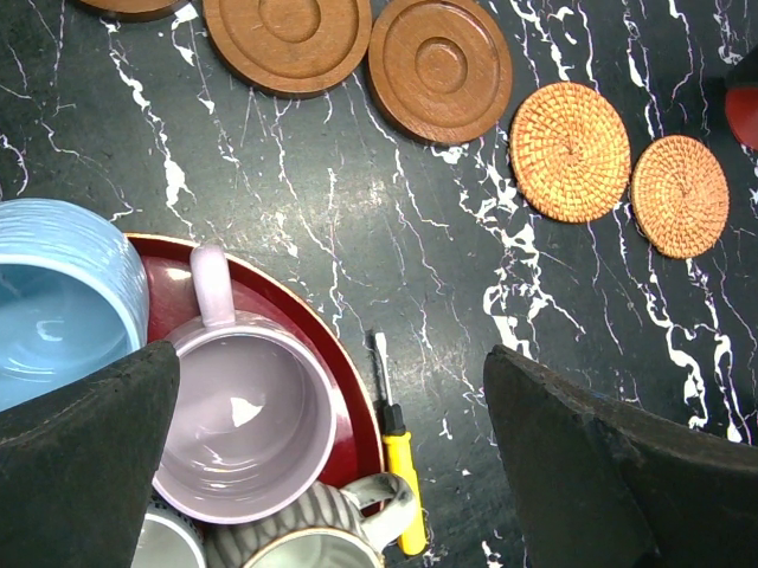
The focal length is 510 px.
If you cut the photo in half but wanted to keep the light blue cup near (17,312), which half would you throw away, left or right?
Right
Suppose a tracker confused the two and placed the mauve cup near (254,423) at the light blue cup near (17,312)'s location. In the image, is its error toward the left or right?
Left
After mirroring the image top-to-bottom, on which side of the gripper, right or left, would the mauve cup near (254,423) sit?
Left
